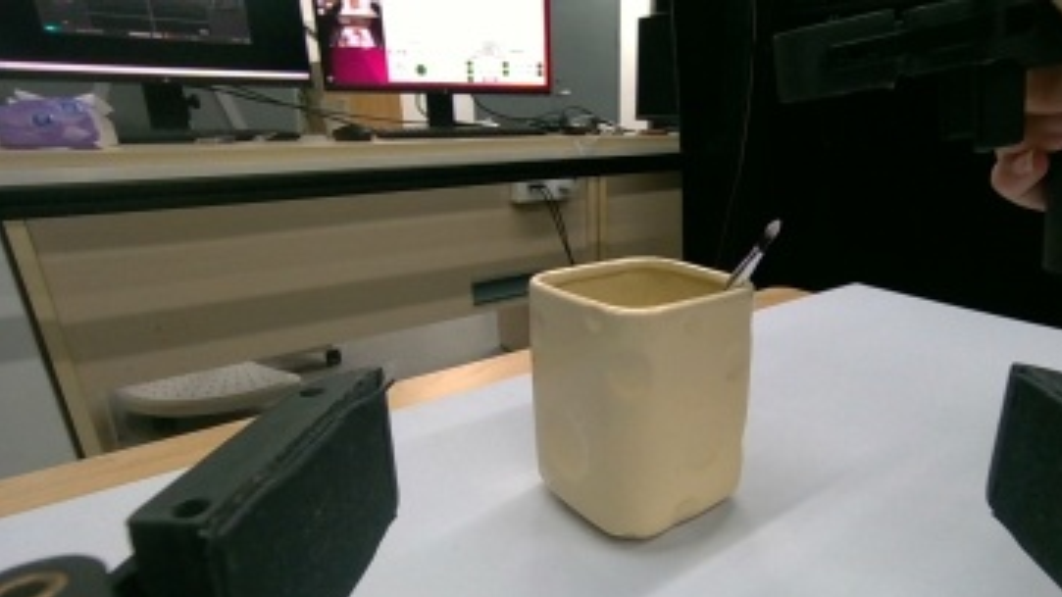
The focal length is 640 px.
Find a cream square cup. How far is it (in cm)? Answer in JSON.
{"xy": [639, 322], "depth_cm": 24.1}
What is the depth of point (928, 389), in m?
0.442
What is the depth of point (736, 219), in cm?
149.8
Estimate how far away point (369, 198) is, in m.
1.338
